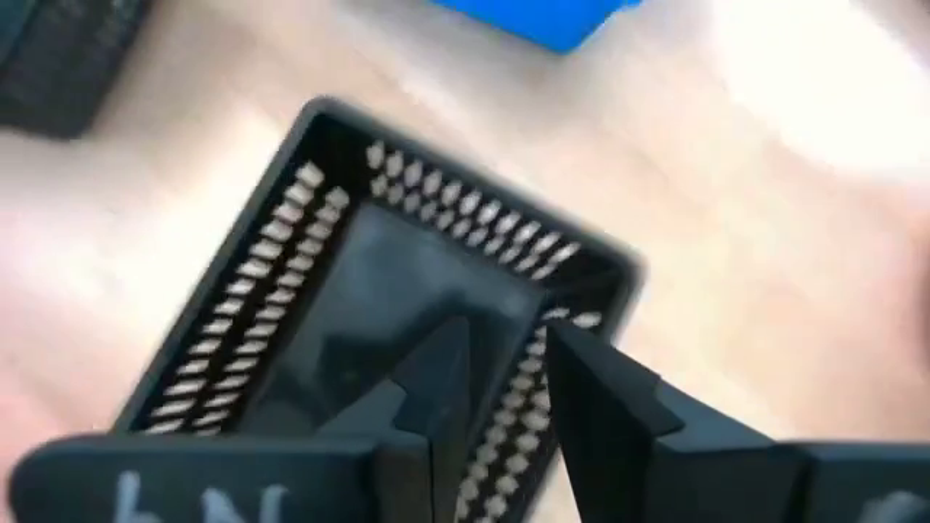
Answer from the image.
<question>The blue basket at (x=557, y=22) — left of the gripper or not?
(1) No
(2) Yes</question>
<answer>1</answer>
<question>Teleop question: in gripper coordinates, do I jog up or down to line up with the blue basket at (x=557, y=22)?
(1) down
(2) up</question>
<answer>2</answer>
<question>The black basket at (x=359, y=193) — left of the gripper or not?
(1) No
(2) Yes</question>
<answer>2</answer>
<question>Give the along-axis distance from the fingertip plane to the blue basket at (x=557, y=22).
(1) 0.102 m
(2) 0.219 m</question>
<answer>1</answer>
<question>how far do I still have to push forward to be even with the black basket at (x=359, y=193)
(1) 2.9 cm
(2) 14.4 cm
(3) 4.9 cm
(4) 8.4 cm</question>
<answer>4</answer>
